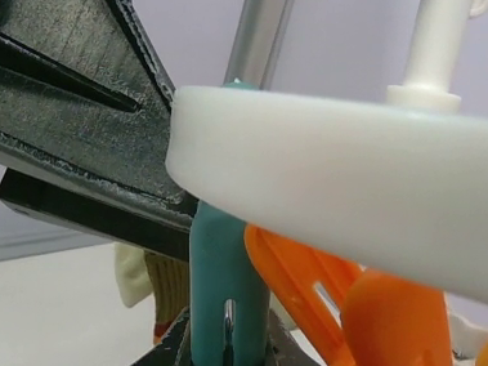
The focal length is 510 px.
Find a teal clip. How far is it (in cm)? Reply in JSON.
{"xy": [231, 295], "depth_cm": 10.0}
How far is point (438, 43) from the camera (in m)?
0.164
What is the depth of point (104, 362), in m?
0.562
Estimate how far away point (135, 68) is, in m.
0.127
